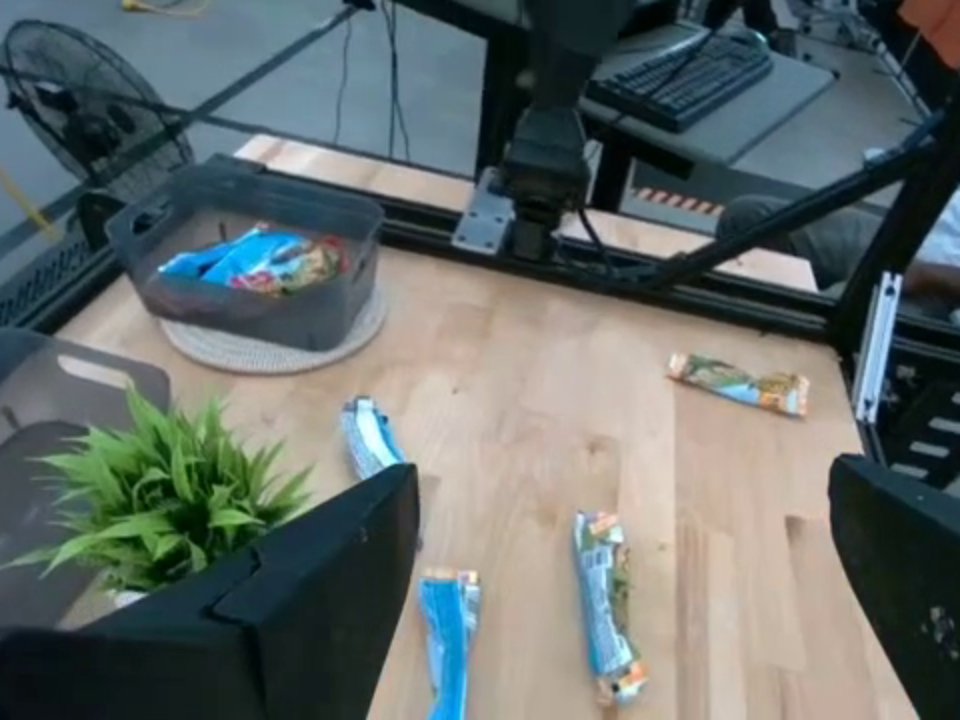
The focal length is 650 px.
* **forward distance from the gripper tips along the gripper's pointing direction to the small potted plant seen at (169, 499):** 17.7 cm.
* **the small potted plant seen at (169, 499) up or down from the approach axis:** Down.
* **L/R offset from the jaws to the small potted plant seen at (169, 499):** Left by 20.2 cm.
